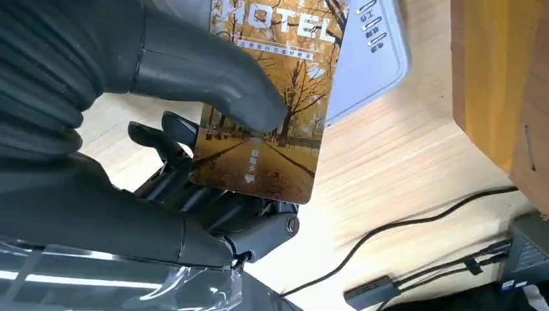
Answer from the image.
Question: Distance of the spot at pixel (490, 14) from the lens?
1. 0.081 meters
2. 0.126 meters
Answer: 2

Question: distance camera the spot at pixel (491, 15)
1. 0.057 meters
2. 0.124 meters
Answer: 2

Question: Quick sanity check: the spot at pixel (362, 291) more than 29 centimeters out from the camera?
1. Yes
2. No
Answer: 1

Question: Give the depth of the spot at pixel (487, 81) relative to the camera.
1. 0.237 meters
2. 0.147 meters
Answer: 2

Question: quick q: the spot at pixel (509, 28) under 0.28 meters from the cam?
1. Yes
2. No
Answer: 1

